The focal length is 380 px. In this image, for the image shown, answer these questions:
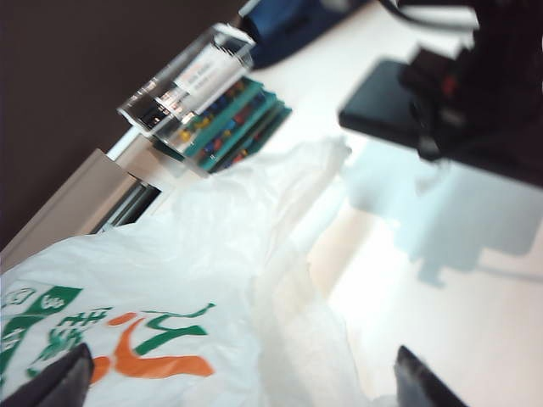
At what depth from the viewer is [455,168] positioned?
346 millimetres

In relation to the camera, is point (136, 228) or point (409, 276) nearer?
point (409, 276)

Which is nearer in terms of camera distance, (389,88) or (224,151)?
(389,88)

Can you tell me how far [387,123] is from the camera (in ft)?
0.804

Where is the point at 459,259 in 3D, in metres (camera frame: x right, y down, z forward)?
(0.140, 0.042, 0.300)

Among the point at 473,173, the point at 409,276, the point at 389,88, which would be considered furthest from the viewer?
the point at 473,173

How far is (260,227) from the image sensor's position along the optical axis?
29.9 cm

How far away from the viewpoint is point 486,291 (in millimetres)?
279

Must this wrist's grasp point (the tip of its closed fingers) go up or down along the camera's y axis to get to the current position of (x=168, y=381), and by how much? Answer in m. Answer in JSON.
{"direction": "down", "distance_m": 0.037}

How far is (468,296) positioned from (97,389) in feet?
0.805

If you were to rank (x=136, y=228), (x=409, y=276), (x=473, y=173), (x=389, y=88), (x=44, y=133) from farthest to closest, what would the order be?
1. (x=44, y=133)
2. (x=136, y=228)
3. (x=473, y=173)
4. (x=409, y=276)
5. (x=389, y=88)

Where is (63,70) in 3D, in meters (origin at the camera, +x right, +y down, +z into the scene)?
(-0.270, -0.168, 0.485)

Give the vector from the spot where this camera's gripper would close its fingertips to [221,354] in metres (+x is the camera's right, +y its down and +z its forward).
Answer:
(-0.016, 0.028, 0.074)

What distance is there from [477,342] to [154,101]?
437 mm

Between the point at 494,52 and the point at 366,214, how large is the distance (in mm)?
219

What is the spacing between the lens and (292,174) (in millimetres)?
309

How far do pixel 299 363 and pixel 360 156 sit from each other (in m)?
0.211

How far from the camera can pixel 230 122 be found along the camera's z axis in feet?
1.521

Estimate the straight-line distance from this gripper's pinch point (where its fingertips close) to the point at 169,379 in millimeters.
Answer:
87

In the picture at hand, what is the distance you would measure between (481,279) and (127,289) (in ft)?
0.876

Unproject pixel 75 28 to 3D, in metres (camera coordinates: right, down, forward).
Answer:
(-0.252, -0.218, 0.478)

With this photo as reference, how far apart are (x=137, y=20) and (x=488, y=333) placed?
548 mm

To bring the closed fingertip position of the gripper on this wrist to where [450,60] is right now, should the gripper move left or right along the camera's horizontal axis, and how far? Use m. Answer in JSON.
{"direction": "right", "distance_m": 0.080}

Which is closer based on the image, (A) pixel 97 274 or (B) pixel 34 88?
(A) pixel 97 274

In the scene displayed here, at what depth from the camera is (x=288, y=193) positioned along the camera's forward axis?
11.94 inches

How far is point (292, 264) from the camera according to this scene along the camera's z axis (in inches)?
13.77

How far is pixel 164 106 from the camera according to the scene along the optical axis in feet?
1.570
